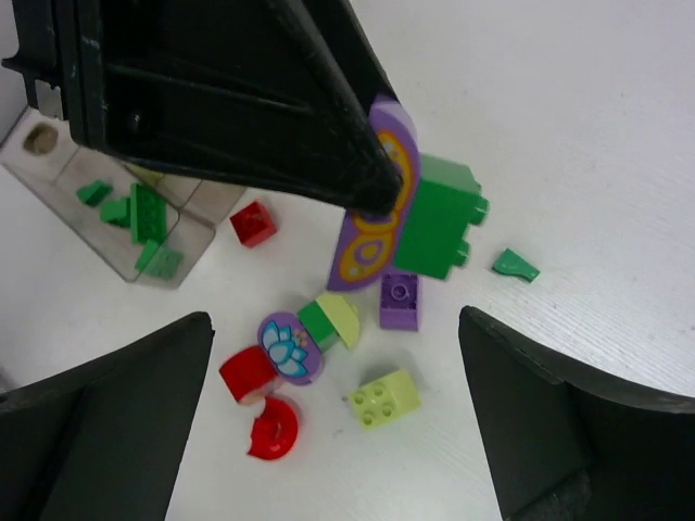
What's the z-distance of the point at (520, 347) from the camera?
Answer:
Looks like 102 mm.
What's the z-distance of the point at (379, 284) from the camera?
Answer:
Looks like 377 mm.
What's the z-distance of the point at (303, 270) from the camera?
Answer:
Looks like 397 mm.
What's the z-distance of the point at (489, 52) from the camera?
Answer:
Looks like 394 mm.
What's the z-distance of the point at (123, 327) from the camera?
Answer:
Looks like 434 mm.
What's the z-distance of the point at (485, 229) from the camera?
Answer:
Looks like 364 mm.
